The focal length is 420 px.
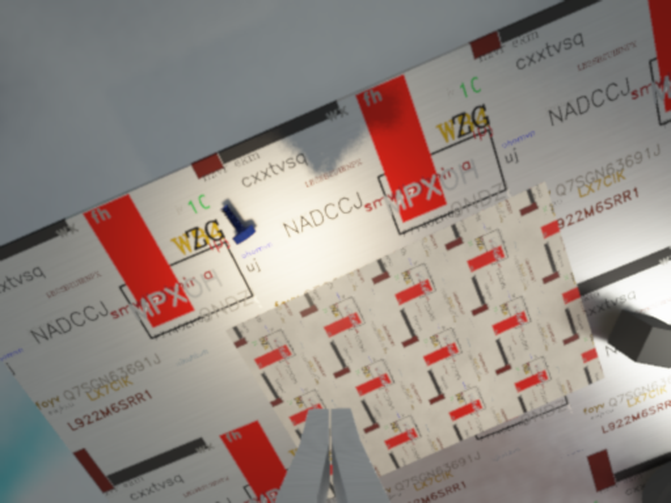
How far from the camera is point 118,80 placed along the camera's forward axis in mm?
1022

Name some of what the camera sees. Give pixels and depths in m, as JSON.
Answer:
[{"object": "bolt", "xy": [237, 227], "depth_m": 0.324}, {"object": "block", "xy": [642, 338], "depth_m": 0.359}]

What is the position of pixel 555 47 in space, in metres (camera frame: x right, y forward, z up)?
(0.167, 0.317, 0.155)

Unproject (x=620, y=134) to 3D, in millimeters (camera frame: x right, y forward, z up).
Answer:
(232, 340, 95)

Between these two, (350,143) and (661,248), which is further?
(661,248)

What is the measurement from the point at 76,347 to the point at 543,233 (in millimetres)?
409

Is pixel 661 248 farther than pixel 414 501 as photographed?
No

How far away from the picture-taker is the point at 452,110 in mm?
324

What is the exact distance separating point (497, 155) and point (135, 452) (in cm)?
41.5

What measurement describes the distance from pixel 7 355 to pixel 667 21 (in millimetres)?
592

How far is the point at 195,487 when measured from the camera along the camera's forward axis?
0.404 meters

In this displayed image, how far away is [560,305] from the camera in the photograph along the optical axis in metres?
0.380

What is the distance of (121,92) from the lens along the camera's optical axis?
1029 millimetres

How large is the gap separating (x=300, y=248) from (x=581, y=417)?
329mm

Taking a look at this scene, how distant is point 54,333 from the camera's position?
13.75 inches

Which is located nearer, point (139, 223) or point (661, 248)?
point (139, 223)

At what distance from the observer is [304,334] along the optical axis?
36.8 centimetres

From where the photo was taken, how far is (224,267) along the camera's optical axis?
34.5 centimetres
